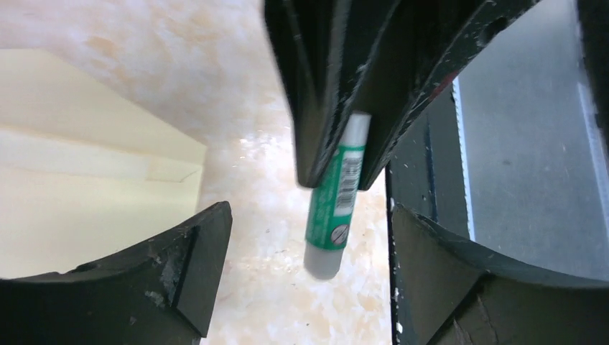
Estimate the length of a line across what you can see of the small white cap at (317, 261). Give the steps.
Actual size: about 1.7 cm
Endpoints: (304, 258), (339, 266)
Size in pixels = sqrt((339 - 304)^2 + (266 - 258)^2) = 36 px
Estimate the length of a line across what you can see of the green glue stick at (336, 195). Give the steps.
Actual size: about 1.8 cm
Endpoints: (313, 190), (354, 199)
Size in pixels = sqrt((354 - 313)^2 + (199 - 190)^2) = 42 px
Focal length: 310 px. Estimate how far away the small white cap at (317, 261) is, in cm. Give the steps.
Distance = focal length * actual size / size in pixels = 310 * 1.7 / 36 = 14.6 cm
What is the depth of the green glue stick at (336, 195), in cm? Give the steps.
Distance = focal length * actual size / size in pixels = 310 * 1.8 / 42 = 13.3 cm
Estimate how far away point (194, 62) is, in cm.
27.4
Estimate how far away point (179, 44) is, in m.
0.271
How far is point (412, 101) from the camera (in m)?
0.109
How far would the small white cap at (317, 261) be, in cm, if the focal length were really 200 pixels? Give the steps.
Distance = focal length * actual size / size in pixels = 200 * 1.7 / 36 = 9.4 cm
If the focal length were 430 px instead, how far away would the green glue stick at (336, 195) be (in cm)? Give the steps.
Distance = focal length * actual size / size in pixels = 430 * 1.8 / 42 = 18.4 cm
